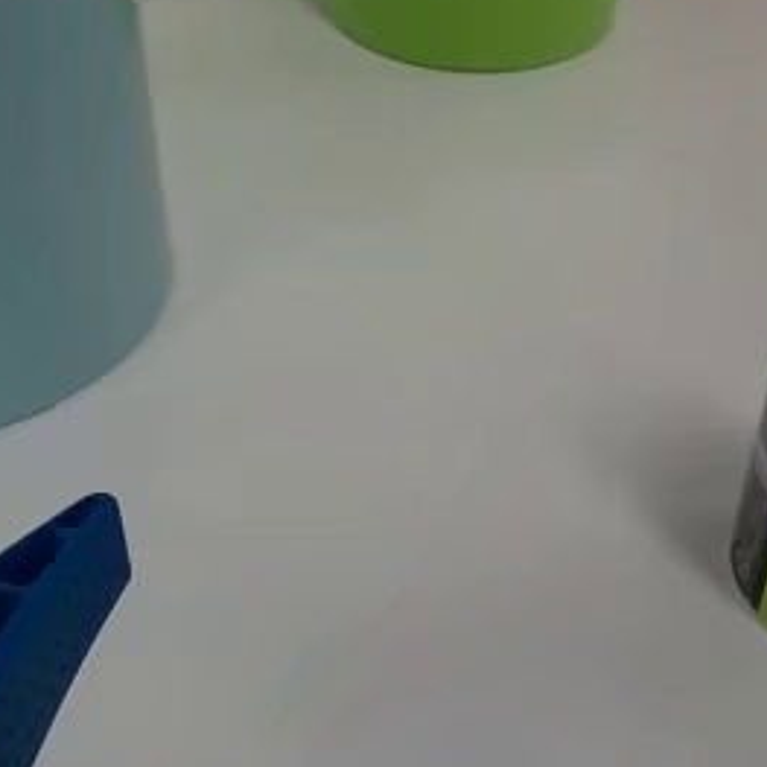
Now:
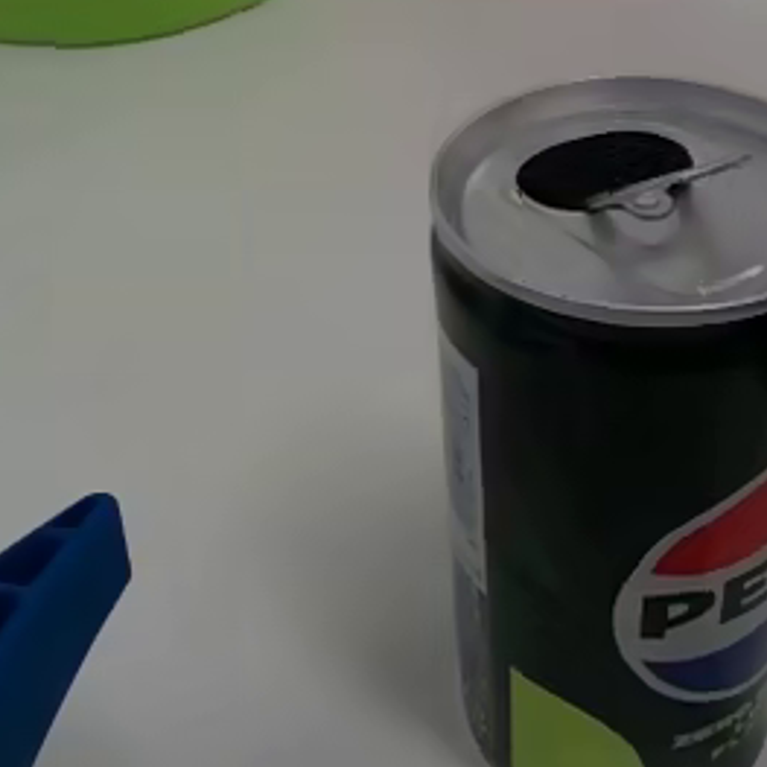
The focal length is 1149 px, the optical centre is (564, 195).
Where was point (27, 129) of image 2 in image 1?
[426, 134]
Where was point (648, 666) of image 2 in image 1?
out of view
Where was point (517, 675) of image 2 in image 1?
out of view
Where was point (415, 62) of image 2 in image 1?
[698, 121]
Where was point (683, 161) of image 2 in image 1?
out of view
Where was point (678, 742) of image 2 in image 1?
out of view
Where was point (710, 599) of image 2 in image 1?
out of view
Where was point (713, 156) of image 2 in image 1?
out of view
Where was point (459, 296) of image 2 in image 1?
out of view
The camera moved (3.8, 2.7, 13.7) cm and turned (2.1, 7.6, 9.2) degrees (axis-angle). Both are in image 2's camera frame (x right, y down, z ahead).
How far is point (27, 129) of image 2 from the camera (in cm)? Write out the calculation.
In image 1: (426, 134)
Lens distortion: small
Corrected for the turn = (426, 134) rotated by (-2.1, -7.6, -9.2) degrees = (264, 211)
Shift in x = 264 - 27 = 237 px
Pixels from centre = 264 - 564 = -300 px
Depth = (focal length * move right - pixels from centre * move ahead) / shift = (1149 * 3.8 - (-300) * 13.7) / 237 = (4366.2 - (-4110)) / 237 = 8476.2 / 237 = 35.8 cm
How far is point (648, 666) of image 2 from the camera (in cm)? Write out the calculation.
In image 1: out of view, so can't triangulate
Estimated depth ≈ 15.0 cm
